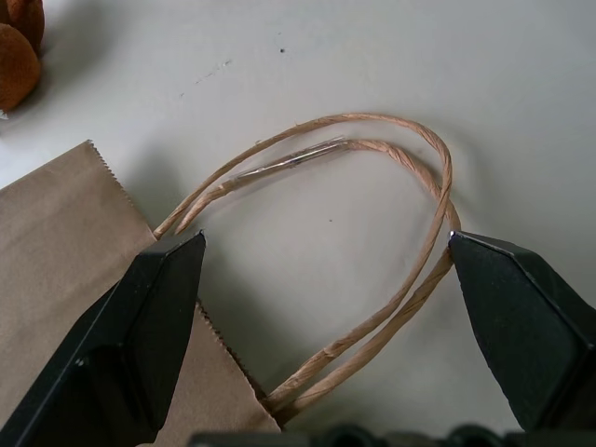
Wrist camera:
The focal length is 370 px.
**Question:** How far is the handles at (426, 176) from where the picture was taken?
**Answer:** 4.8 inches

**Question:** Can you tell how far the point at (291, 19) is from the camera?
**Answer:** 6.8 inches

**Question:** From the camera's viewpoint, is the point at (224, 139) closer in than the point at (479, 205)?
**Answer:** no

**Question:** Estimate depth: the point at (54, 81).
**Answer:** 8.2 inches

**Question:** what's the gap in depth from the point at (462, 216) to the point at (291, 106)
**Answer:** 1.4 inches

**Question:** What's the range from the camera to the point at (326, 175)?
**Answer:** 5.3 inches

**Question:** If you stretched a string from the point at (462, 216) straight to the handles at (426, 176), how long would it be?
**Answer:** 0.7 inches

